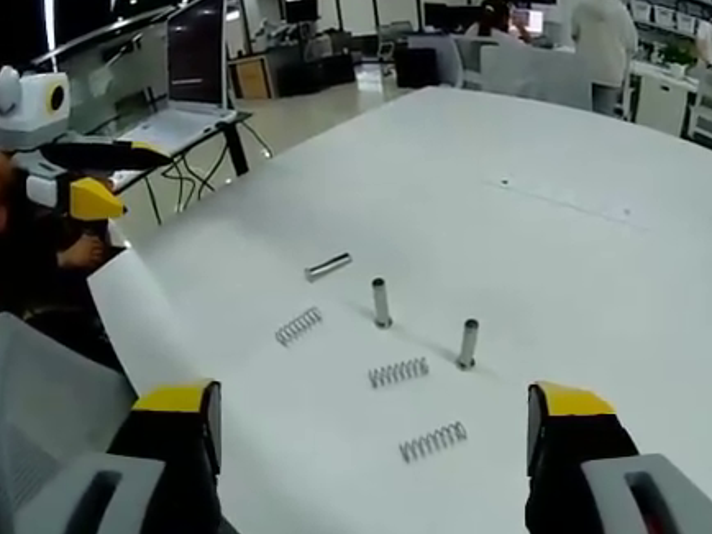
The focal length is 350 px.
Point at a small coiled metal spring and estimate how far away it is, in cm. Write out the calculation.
Position in the image: (309, 319)
Opposite edges: (277, 341), (321, 311)
Apparent size = sqrt((321 - 277)^2 + (341 - 311)^2) = 53 px
Real size ≈ 5.6 cm
Depth = focal length * real size / apparent size = 350 * 5.6 / 53 = 37.0 cm
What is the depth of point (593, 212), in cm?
45.0
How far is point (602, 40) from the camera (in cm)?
161.0
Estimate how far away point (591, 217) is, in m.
0.441
